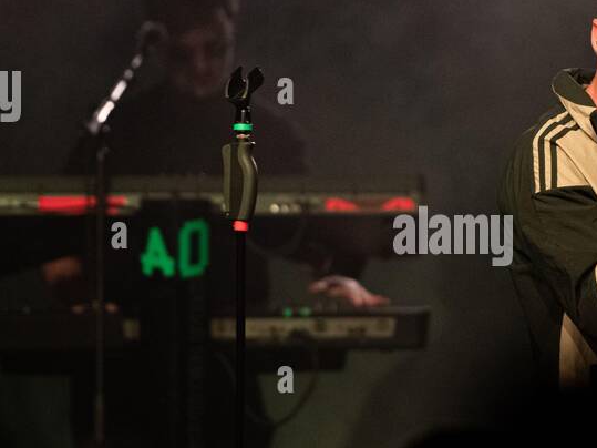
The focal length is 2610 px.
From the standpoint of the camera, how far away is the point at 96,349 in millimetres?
6783

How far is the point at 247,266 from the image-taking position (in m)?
6.96

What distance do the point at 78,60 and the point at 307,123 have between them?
2.08 feet

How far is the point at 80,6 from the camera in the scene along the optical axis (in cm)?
705

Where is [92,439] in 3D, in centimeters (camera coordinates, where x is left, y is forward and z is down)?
(55, 697, 57)

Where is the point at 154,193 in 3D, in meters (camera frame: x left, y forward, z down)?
(0.37, 6.80, -0.08)

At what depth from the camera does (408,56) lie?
23.0ft

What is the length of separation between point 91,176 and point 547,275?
1213 mm

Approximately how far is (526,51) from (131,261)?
120cm

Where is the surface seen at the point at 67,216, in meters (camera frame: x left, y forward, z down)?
(0.60, 6.79, -0.02)

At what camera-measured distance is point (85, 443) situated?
6975 millimetres

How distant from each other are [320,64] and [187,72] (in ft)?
1.17

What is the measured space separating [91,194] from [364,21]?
88 centimetres

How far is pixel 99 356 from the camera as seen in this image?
6778mm

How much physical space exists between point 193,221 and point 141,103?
0.39 meters

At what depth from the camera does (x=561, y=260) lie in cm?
664

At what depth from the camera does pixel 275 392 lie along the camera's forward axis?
22.8 feet

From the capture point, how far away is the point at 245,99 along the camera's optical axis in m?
6.23
